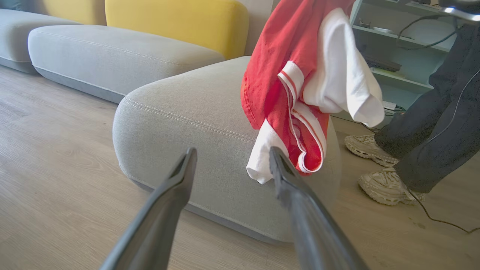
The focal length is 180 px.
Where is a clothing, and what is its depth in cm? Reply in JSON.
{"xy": [309, 80], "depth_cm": 23.1}
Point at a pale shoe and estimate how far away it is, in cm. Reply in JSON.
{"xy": [362, 145], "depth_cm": 100.5}
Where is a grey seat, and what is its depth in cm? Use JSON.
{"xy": [180, 113], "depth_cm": 40.0}
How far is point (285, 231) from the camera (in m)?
0.405
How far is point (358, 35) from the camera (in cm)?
124.0
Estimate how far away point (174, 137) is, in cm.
39.8
